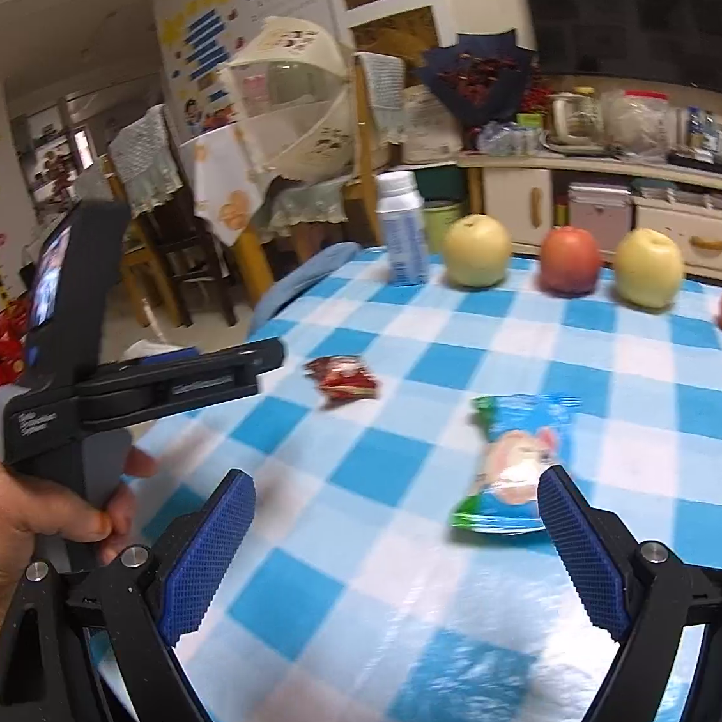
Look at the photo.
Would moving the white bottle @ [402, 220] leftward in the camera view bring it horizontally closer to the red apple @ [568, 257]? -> no
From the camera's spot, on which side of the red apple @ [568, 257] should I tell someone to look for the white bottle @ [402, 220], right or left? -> left
